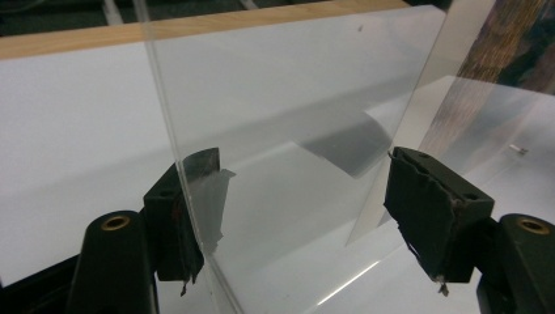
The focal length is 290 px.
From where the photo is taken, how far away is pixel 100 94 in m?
0.258

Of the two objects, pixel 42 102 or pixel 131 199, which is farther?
pixel 42 102

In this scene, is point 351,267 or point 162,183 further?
point 351,267

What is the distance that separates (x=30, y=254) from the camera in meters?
0.169

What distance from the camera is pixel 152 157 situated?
225 mm

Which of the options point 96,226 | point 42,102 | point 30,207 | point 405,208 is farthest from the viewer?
point 42,102

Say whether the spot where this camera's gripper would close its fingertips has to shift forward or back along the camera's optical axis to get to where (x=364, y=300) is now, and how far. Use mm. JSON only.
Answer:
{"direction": "forward", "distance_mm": 71}

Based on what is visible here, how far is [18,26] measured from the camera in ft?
4.207

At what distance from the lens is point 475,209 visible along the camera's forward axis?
0.223 feet

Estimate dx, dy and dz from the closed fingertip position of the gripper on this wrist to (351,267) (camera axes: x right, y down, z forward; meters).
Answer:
(0.041, 0.074, 0.083)

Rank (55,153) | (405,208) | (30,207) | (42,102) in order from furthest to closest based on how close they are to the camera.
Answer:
1. (42,102)
2. (55,153)
3. (30,207)
4. (405,208)

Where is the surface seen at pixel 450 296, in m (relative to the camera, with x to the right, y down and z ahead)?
(0.119, 0.095, 0.193)

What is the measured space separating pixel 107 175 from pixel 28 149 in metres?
0.065

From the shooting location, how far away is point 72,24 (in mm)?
1359

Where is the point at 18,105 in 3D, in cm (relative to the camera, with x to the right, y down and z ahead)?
(-21.7, -4.4, 23.6)

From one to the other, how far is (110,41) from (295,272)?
0.330 m

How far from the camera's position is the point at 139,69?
0.288 m

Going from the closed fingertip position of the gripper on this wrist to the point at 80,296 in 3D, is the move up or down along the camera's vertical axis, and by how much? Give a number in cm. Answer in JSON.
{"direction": "down", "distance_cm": 2.2}

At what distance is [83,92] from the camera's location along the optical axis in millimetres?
257

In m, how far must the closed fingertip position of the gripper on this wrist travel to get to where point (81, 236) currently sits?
0.159

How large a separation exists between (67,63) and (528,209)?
453 millimetres

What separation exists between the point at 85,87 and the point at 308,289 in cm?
26.1

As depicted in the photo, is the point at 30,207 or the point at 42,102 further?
the point at 42,102

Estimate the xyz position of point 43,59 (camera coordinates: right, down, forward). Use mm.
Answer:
(-228, -96, 276)

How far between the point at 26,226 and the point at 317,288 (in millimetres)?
189

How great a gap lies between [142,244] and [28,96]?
10.71 inches

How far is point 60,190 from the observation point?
196 mm
